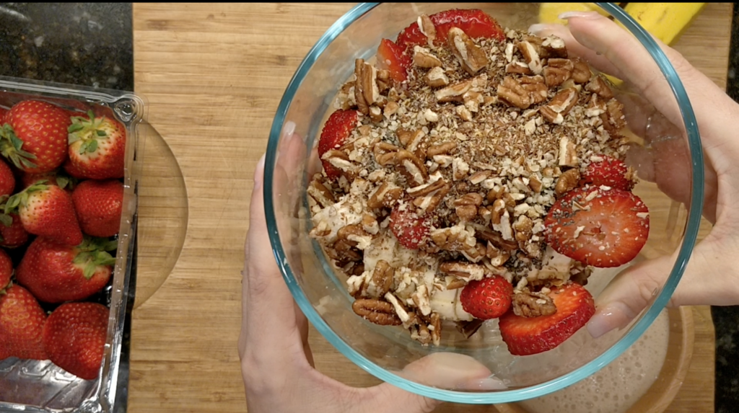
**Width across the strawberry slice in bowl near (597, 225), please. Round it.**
0.03 m

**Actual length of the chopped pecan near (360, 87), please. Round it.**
Somewhere around 0.02 m.

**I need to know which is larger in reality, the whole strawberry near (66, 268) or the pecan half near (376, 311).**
my pick is the whole strawberry

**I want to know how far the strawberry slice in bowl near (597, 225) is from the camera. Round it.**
About 0.36 m.

